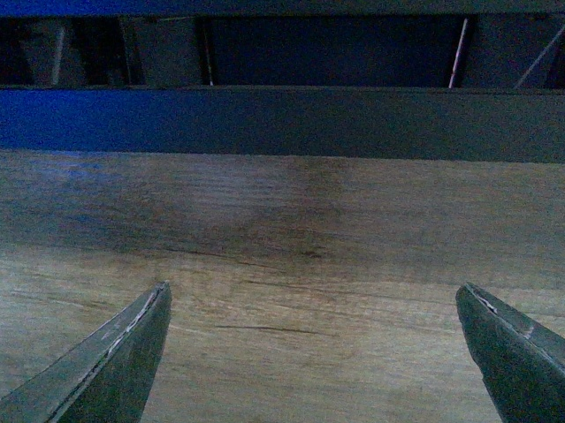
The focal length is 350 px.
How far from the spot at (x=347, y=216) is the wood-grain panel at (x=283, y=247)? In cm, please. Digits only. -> 4.2
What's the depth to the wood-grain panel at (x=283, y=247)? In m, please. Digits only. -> 0.209
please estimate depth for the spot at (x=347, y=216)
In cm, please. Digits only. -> 19.7
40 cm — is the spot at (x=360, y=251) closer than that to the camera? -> yep
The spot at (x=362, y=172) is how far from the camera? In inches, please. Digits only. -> 7.3
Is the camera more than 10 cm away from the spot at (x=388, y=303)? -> yep
